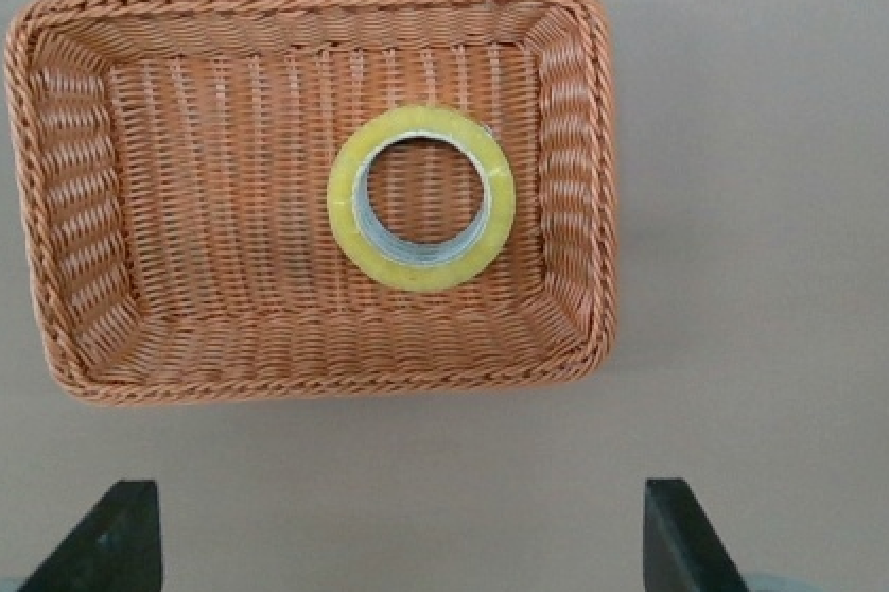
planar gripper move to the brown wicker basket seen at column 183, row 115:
left 6.4 inches, up 3.0 inches
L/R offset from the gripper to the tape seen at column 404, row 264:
left 0.8 inches
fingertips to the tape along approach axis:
13.0 inches
